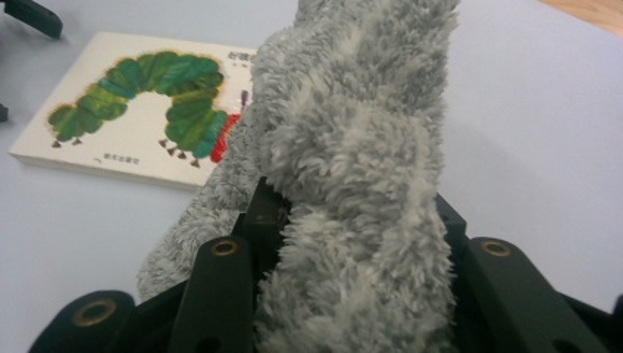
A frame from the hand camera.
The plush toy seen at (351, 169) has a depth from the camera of 7.2 cm.
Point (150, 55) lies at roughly 26.0 cm from the camera.
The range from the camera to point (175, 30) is 29.7 cm.
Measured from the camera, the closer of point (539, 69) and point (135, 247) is point (135, 247).
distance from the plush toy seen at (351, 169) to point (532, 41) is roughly 29.3 cm
